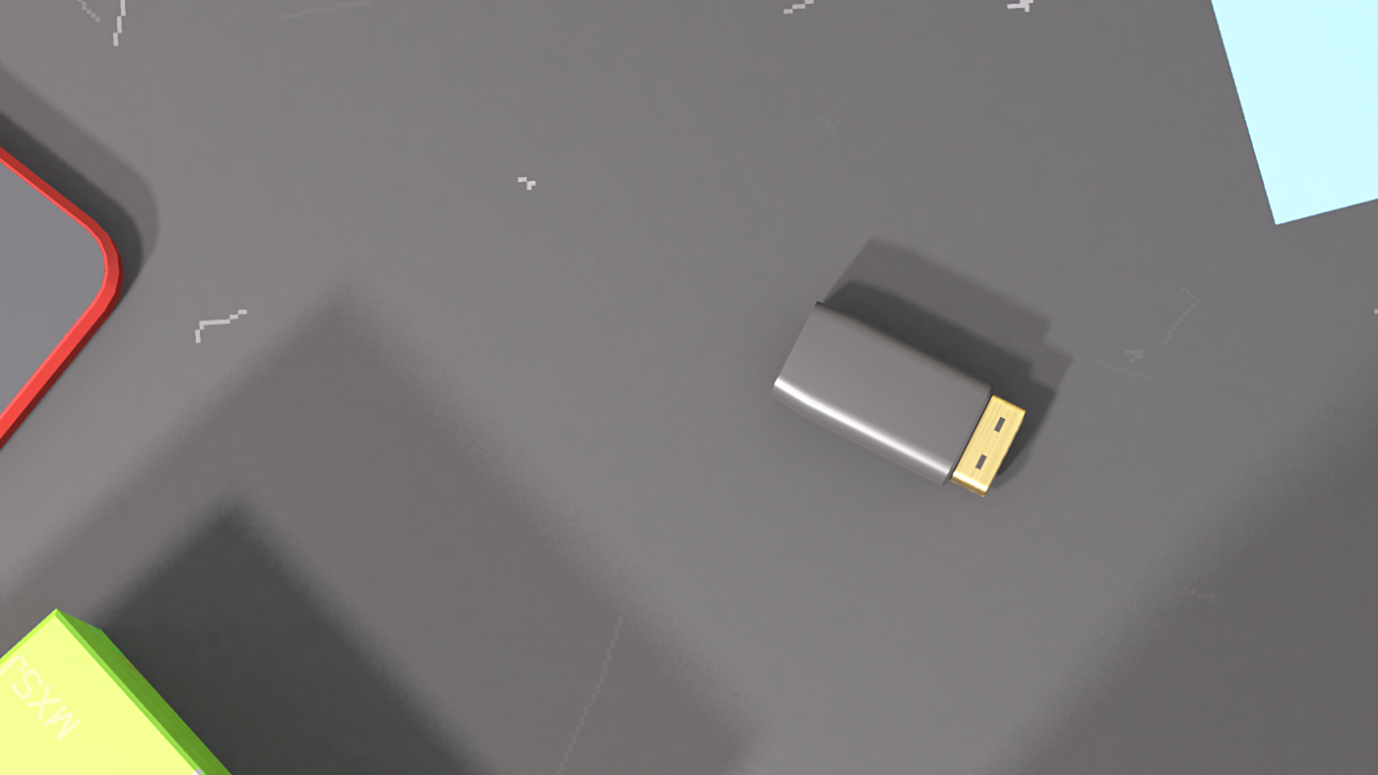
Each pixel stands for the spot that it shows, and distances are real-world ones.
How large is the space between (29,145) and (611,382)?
0.10 metres

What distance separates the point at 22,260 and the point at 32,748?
0.09 m

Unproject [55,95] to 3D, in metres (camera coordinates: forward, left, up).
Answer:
(0.597, 0.101, 0.047)

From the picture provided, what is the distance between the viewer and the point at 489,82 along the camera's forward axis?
0.60 meters

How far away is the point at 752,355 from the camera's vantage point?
59.1cm

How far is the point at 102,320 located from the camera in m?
0.59

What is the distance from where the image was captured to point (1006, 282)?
0.59m

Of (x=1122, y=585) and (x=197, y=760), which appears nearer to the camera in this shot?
(x=197, y=760)

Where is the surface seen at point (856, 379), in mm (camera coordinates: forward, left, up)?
(580, -26, 1)

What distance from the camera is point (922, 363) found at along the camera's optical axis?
580 mm

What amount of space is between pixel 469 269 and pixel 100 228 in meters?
0.06

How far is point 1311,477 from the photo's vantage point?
0.59 m

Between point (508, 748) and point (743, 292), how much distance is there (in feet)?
0.27

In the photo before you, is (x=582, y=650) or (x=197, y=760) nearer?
(x=197, y=760)

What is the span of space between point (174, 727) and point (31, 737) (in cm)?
2.6

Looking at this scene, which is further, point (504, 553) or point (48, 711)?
point (504, 553)

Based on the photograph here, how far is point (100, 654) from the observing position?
546mm

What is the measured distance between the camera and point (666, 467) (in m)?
0.59

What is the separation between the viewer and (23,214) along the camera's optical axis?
0.59 m

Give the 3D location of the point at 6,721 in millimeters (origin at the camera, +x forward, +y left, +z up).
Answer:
(539, 99, -48)

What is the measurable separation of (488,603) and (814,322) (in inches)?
2.66
